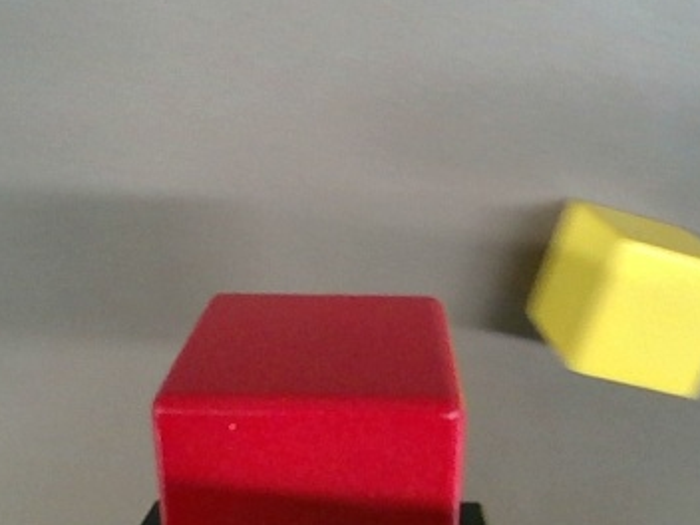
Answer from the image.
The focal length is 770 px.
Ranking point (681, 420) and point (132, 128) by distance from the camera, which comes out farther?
point (681, 420)

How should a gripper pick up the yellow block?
Line the fingers up with two opposite sides of the block and close them gently before lifting.

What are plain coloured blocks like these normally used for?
They are normally used for stacking, building or sorting, often as toys or for practising picking things up.

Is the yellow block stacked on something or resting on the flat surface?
The yellow block is resting on the flat grey surface.

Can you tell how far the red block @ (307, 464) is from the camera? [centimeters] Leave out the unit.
12.2

